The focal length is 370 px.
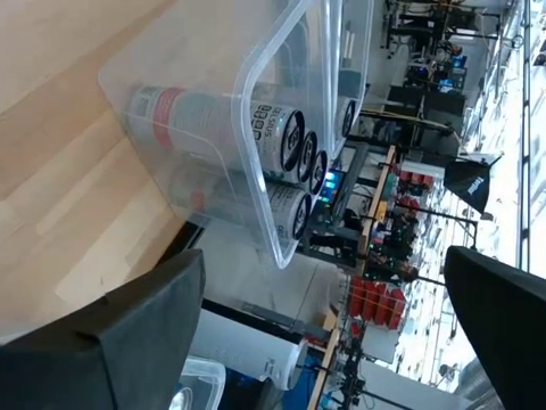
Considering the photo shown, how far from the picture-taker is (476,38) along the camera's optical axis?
16.047 feet

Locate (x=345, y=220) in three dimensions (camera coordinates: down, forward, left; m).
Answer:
(0.142, 3.420, -0.670)

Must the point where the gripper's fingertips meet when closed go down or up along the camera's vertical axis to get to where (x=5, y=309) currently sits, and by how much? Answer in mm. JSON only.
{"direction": "down", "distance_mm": 60}

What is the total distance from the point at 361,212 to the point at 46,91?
3.291 m

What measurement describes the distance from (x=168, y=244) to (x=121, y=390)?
0.404m

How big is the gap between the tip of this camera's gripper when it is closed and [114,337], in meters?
0.060

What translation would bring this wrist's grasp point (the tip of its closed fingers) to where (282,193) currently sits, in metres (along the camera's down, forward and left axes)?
(-0.030, 0.279, 0.003)

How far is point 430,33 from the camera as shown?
15.929 feet

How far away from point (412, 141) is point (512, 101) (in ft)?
7.096

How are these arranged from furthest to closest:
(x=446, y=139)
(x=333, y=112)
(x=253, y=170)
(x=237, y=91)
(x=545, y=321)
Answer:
(x=446, y=139) → (x=333, y=112) → (x=253, y=170) → (x=237, y=91) → (x=545, y=321)

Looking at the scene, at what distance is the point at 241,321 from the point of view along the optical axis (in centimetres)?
106.7

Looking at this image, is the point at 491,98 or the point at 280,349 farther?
the point at 491,98

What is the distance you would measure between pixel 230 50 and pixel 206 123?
225 millimetres

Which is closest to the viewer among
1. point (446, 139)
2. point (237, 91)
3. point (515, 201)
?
point (237, 91)

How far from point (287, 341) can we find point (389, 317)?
301.2cm

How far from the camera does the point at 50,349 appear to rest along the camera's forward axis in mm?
54

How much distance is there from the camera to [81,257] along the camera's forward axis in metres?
0.338

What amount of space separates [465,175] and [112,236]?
315.0 centimetres

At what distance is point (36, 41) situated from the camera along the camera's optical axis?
0.841 feet

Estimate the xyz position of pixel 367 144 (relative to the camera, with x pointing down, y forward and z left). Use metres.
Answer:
(-0.596, 3.609, -0.933)

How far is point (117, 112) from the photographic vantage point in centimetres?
33.5

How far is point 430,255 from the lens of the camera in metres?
4.113

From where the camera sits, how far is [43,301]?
0.312 meters

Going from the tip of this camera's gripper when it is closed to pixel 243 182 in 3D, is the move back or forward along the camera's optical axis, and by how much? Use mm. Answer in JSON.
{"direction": "forward", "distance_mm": 206}

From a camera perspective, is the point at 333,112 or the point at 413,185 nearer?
the point at 333,112

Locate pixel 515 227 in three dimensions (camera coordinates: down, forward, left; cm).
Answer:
(26.9, 439.1, -294.8)
